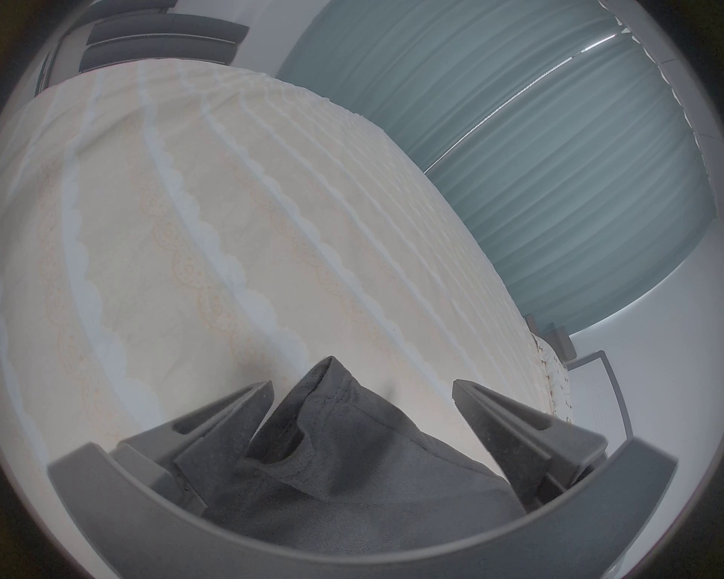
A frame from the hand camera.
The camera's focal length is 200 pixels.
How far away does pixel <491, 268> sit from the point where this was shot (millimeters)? 830 millimeters.
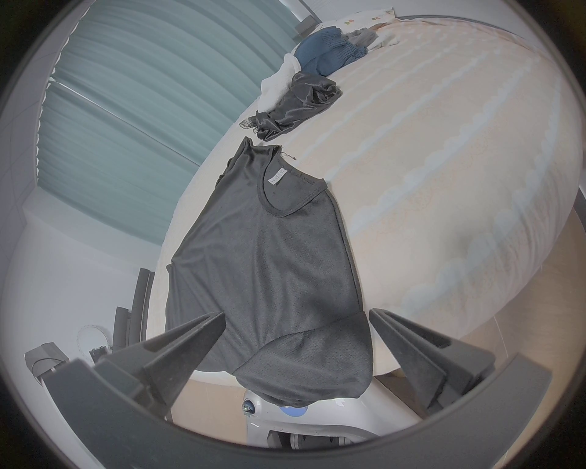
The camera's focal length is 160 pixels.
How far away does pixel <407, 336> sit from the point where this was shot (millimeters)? 53 millimeters.
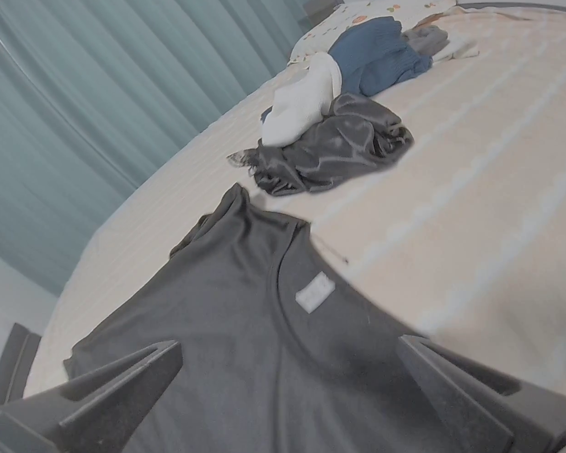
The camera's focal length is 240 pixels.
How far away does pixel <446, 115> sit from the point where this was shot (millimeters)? 252 millimeters.
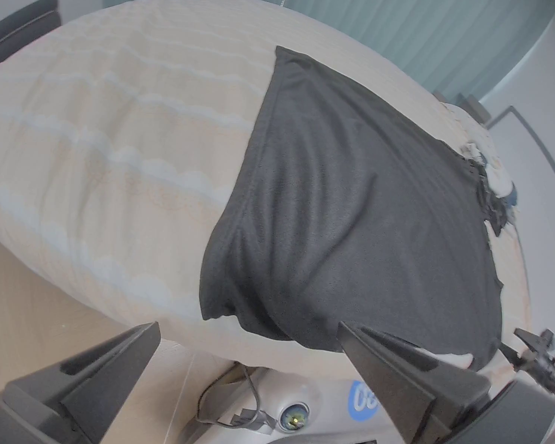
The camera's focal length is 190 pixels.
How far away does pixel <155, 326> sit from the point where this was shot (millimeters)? 81 millimeters.
